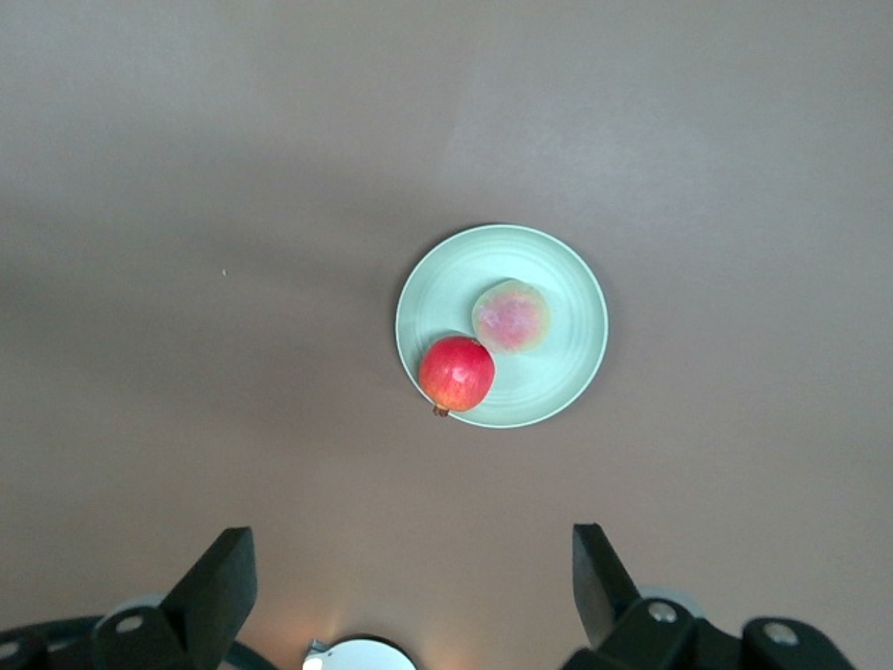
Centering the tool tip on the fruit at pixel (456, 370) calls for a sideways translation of 2.1 cm right.
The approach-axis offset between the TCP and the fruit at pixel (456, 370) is 38.0 cm.
